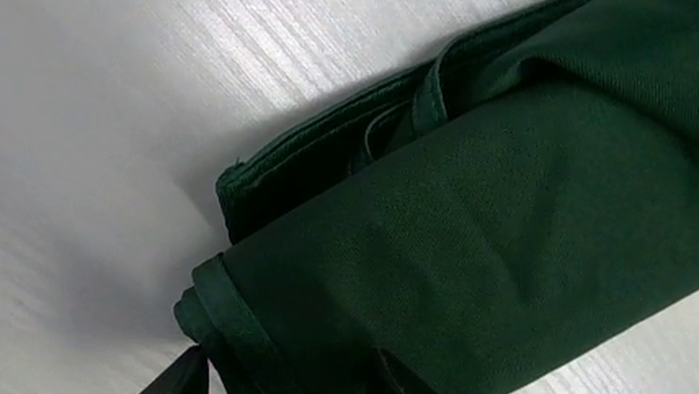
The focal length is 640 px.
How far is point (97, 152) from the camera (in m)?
0.14
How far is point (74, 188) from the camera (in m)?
0.14
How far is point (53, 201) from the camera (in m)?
0.14
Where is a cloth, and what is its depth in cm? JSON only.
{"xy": [609, 146], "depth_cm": 14.2}
